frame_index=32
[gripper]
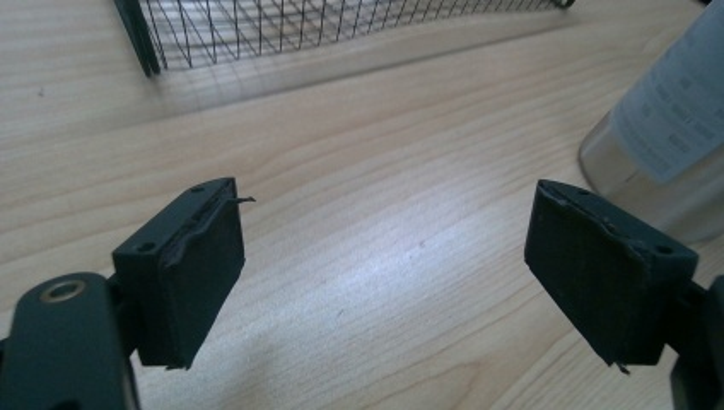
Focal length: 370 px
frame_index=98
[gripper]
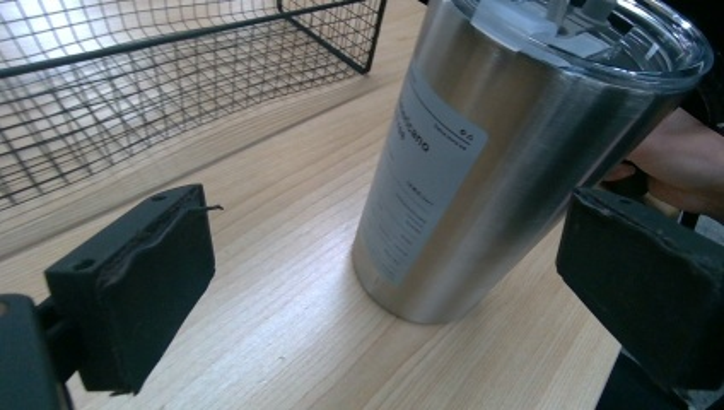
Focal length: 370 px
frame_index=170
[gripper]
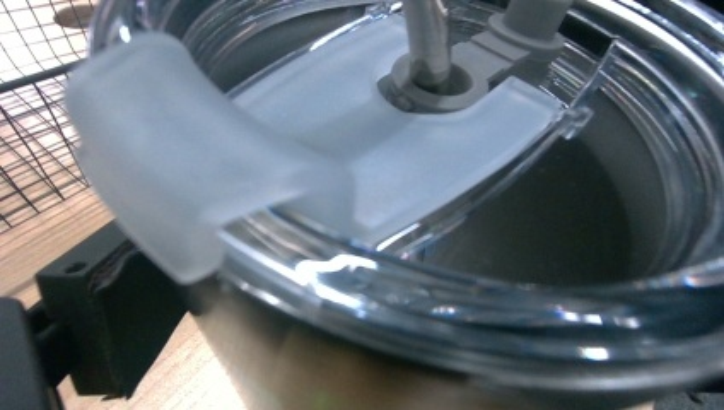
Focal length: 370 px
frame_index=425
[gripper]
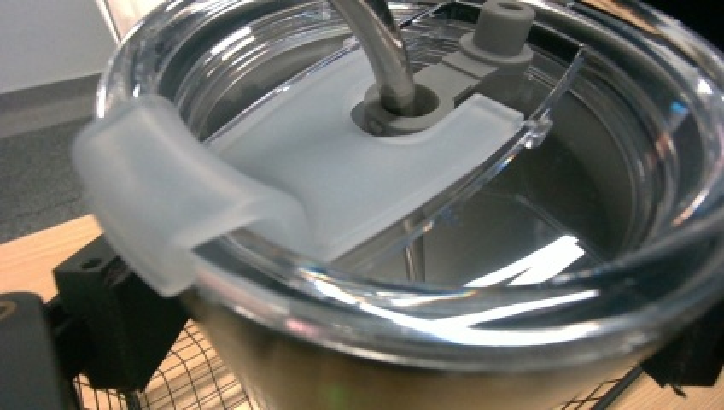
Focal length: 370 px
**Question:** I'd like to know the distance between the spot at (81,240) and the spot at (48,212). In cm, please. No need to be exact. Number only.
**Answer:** 94

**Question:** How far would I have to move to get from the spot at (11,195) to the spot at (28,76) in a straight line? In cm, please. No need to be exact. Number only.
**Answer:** 48

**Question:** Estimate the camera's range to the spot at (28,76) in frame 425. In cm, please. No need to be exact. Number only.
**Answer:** 123

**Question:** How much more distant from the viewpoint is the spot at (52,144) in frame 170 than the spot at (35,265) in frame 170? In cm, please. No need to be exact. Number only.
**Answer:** 5

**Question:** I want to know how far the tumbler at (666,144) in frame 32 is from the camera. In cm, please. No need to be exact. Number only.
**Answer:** 17

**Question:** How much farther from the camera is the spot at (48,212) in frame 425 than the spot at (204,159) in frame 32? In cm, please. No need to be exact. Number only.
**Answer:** 82

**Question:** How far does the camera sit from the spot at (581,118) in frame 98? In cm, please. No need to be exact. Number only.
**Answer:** 10

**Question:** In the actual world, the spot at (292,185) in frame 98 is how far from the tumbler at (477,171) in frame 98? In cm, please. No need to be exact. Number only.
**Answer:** 16

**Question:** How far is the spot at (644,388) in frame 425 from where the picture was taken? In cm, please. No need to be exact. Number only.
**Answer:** 25

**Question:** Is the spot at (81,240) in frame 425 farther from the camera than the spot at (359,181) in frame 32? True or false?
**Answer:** True.

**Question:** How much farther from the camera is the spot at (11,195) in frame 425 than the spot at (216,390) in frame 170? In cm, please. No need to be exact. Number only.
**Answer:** 87

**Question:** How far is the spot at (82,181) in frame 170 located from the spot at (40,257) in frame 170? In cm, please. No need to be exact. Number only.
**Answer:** 5

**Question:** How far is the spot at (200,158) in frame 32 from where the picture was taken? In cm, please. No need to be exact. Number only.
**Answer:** 18

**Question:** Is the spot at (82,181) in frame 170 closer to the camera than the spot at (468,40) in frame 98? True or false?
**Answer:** False.

